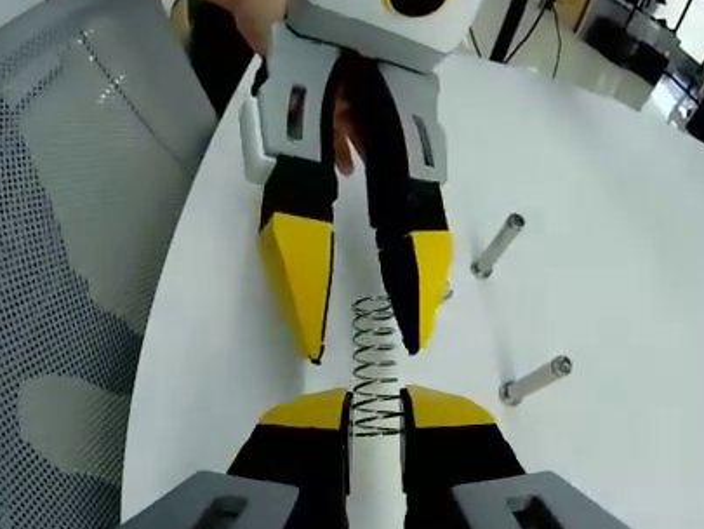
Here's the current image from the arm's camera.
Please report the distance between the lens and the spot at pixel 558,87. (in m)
0.492m

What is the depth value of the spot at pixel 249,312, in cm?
21.7cm

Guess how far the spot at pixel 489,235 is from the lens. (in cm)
27.9cm

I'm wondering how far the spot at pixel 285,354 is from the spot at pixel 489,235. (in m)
0.180m

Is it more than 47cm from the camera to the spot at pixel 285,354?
no

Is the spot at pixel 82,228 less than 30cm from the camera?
yes

